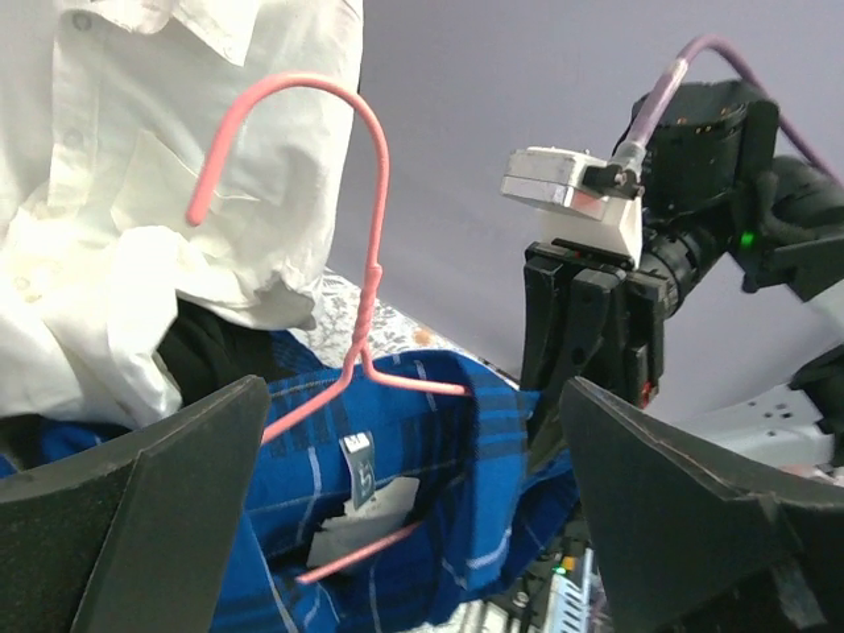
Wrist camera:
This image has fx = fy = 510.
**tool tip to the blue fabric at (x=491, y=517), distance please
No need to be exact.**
12 centimetres.

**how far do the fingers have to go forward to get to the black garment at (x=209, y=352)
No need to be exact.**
18 centimetres.

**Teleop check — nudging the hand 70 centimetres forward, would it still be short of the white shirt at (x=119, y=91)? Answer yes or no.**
No.

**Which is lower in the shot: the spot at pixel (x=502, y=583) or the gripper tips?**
The spot at pixel (x=502, y=583).

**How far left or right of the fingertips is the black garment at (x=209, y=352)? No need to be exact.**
Left: 18 centimetres.

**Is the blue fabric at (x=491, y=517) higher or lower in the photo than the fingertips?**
Lower.

